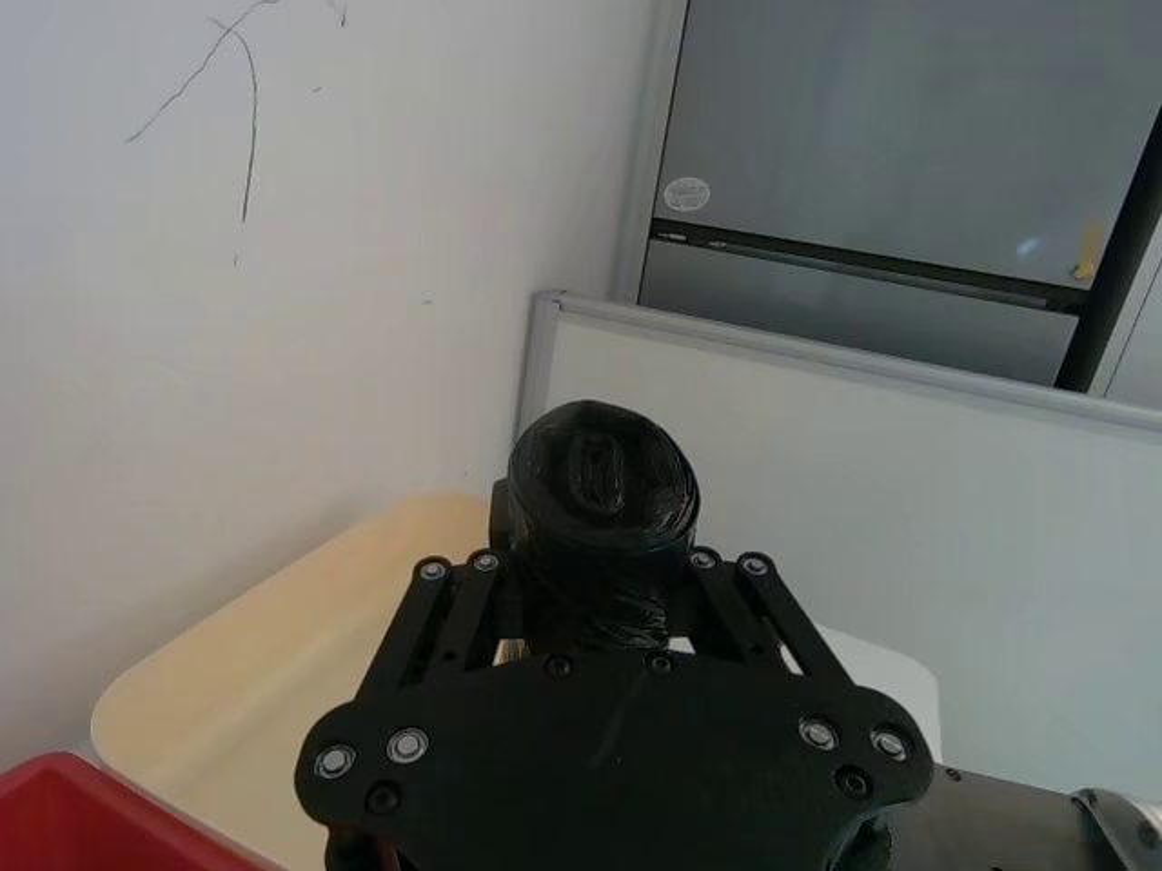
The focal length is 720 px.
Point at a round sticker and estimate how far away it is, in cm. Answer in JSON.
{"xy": [689, 195], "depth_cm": 104.5}
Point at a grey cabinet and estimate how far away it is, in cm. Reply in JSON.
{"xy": [888, 129], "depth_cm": 96.2}
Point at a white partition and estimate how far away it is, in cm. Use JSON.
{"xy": [888, 483], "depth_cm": 76.6}
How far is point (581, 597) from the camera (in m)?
0.15
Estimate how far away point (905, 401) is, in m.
0.74
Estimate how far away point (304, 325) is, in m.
0.50
